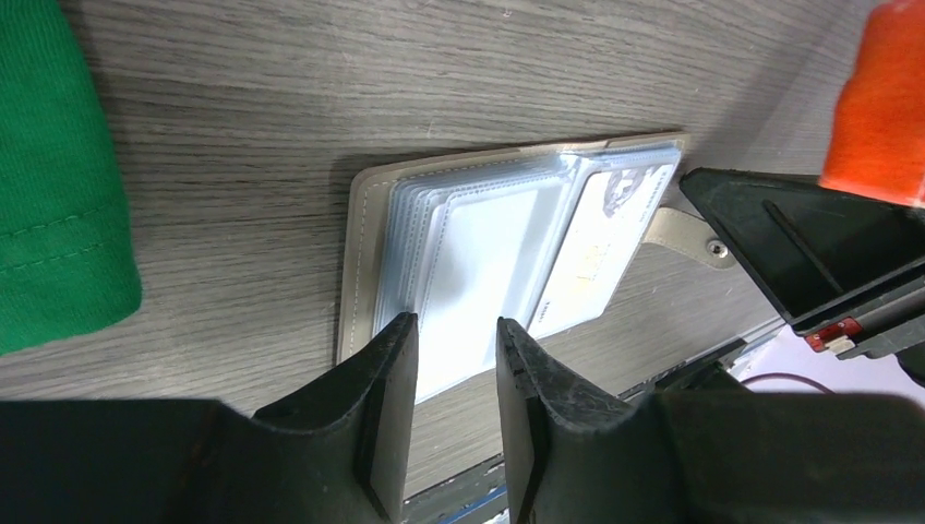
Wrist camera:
Distance from the fingertips to the white credit card near (621, 195): 3.6 inches.
The left-right offset of the green cloth near (69, 273) with respect to the end effector is 2.7 inches left.
